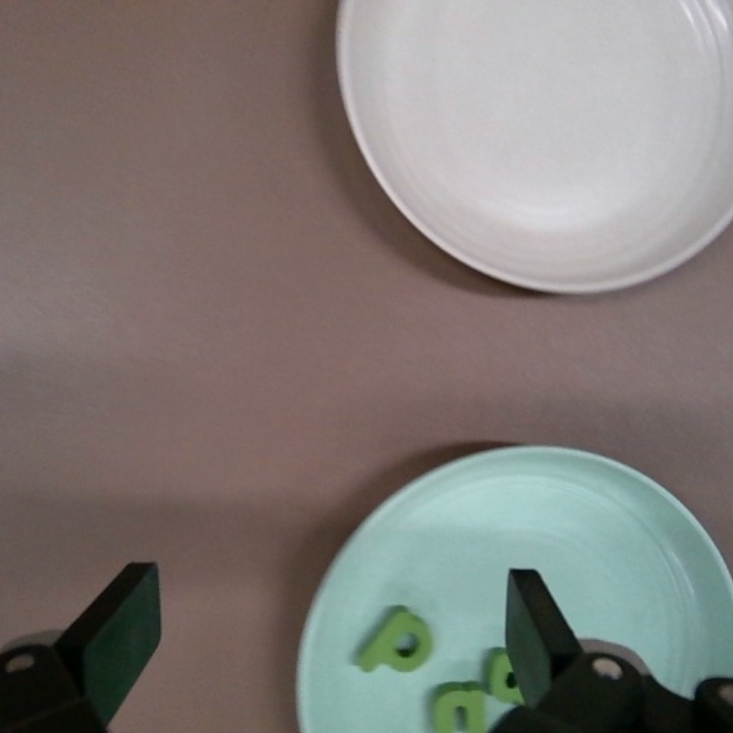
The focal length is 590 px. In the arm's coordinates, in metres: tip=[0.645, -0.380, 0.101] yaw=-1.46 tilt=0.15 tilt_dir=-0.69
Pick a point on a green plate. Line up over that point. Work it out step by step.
Green plate: pixel (636, 573)
Going straight down, the gripper lands at: (324, 515)
Gap right in the image ≈ 0.143 m
Gap up in the image ≈ -0.032 m
Image right, in the arm's axes = (cos(yaw), sin(yaw)) = (cos(-1.46), sin(-1.46)) = (0.111, -0.994)
Image up, in the arm's axes = (-sin(yaw), cos(yaw)) = (0.994, 0.111)
Move = gap right × image right + gap up × image up = 0.143 × (0.111, -0.994) + (-0.032) × (0.994, 0.111) = (-0.016, -0.146) m
Goal = tip + move = (0.645, -0.380) + (-0.016, -0.146) = (0.629, -0.526) m
Length of the move = √((-0.016)² + (-0.146)²) = 0.147 m
Already lined up (within 0.02 m)? 0.147 ≥ 0.02, so no
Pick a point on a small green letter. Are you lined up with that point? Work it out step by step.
Small green letter: pixel (402, 645)
Going straight down, the gripper lands at: (324, 515)
Gap right in the image ≈ 0.034 m
Gap up in the image ≈ -0.059 m
Image right, in the arm's axes = (cos(yaw), sin(yaw)) = (cos(-1.46), sin(-1.46)) = (0.111, -0.994)
Image up, in the arm's axes = (-sin(yaw), cos(yaw)) = (0.994, 0.111)
Move = gap right × image right + gap up × image up = 0.034 × (0.111, -0.994) + (-0.059) × (0.994, 0.111) = (-0.055, -0.040) m
Goal = tip + move = (0.645, -0.380) + (-0.055, -0.040) = (0.590, -0.420) m
Length of the move = √((-0.055)² + (-0.040)²) = 0.068 m
Lined up (within 0.02 m)? 0.068 ≥ 0.02, so no
